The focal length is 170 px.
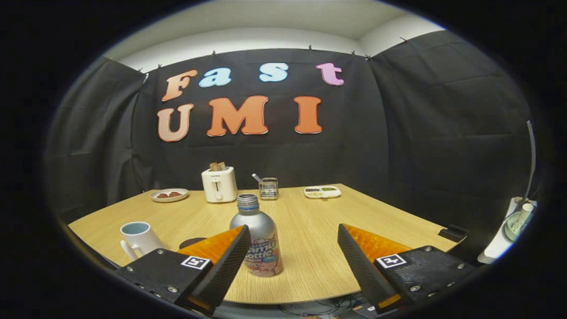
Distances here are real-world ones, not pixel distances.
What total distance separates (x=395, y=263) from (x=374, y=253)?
2.4 cm

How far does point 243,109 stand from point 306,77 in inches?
18.12

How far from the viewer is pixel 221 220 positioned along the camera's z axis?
1.729 feet

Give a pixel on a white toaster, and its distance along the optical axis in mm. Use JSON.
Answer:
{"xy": [219, 184], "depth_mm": 725}

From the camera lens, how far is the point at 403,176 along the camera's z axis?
83.8cm

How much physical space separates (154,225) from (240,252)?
53.6 cm

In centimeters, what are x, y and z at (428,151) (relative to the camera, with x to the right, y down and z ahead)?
(77.9, -5.8, 66.5)

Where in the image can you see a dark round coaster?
(191, 242)

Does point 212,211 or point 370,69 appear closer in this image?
point 212,211

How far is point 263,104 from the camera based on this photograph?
952 millimetres

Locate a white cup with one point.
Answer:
(138, 238)

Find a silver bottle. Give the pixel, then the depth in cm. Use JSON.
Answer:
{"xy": [258, 238], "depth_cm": 21.1}

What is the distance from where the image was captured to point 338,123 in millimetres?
959

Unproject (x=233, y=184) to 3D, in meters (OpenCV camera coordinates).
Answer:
(-0.240, 0.134, 0.781)

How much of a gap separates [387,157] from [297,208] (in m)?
0.738

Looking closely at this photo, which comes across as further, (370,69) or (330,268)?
(370,69)

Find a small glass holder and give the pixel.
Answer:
(268,187)

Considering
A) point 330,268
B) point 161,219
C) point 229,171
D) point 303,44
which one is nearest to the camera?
point 330,268

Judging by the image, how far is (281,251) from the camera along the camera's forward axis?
326 millimetres

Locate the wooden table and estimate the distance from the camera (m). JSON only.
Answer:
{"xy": [311, 256], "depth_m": 0.296}

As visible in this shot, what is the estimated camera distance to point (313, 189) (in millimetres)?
812

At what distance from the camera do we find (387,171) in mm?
956

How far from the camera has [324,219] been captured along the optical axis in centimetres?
49.1
